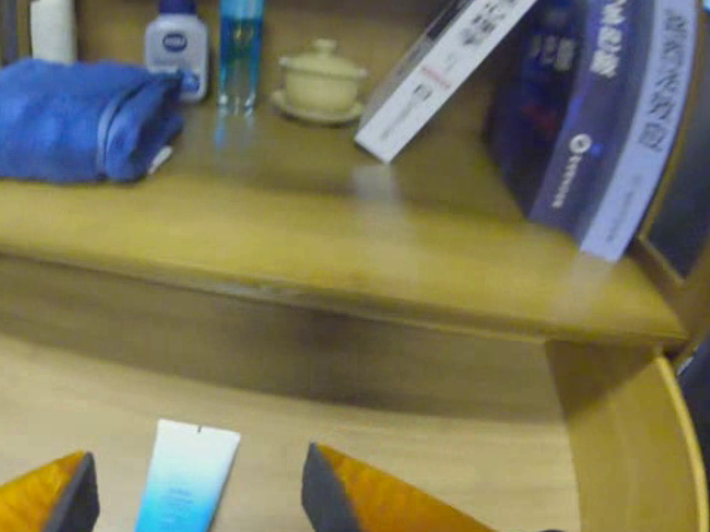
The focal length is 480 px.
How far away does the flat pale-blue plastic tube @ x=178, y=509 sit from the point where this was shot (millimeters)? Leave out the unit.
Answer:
200
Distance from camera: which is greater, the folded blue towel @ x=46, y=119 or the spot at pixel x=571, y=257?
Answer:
spot at pixel x=571, y=257
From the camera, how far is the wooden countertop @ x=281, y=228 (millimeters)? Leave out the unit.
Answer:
246
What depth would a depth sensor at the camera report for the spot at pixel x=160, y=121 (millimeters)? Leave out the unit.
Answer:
279
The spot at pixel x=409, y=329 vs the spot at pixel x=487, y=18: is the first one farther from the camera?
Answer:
yep
